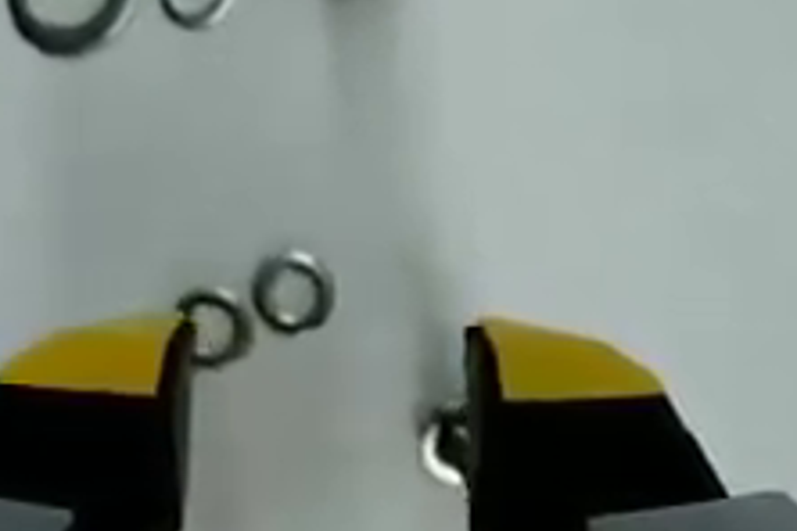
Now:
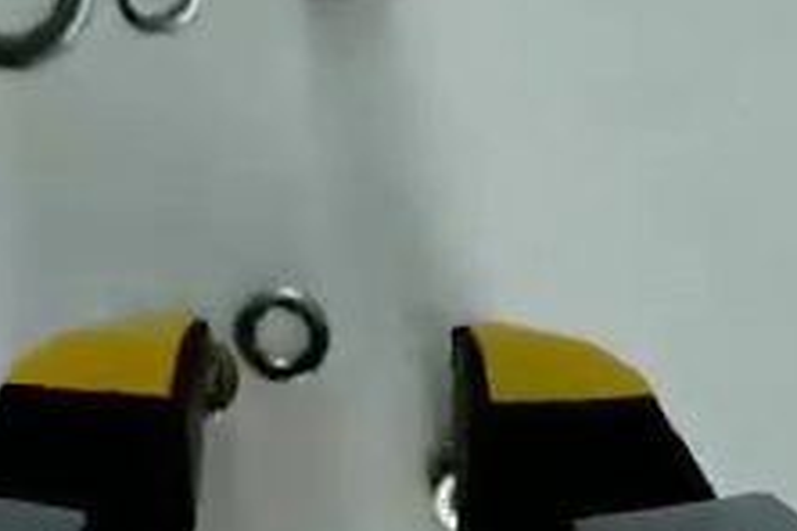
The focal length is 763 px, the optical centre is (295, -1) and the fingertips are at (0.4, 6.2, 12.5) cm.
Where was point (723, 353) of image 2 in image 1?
[730, 355]
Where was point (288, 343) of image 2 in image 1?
[296, 302]
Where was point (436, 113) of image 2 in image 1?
[435, 109]
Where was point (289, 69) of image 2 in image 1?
[308, 67]
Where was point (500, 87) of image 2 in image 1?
[492, 88]
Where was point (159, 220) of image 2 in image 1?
[190, 196]
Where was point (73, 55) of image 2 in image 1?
[118, 47]
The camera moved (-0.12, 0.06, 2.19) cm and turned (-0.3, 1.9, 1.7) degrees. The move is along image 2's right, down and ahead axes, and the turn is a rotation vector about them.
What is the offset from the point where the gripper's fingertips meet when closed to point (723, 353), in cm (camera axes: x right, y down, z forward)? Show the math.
Same point in image 1: (730, 355)
Lens distortion: too large to triangulate
Estimated depth ≈ 13.7 cm
Right of the camera ≈ 9.5 cm
Down from the camera ≈ 7.9 cm
Offset = (right, down, depth) - fingertips = (9.5, 7.9, 13.7) - (0.4, 6.2, 12.5) = (9.1, 1.7, 1.2) cm
Would the fingertips close on that exact spot? no
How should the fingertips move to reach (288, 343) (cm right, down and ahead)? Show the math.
Same point in image 1: (296, 302)
Lens distortion: too large to triangulate
Estimated depth ≈ 14.3 cm
Right of the camera ≈ -0.1 cm
Down from the camera ≈ 7.0 cm
Offset = (right, down, depth) - fingertips = (-0.1, 7.0, 14.3) - (0.4, 6.2, 12.5) = (-0.5, 0.8, 1.8) cm
Would the fingertips close on that exact spot? no
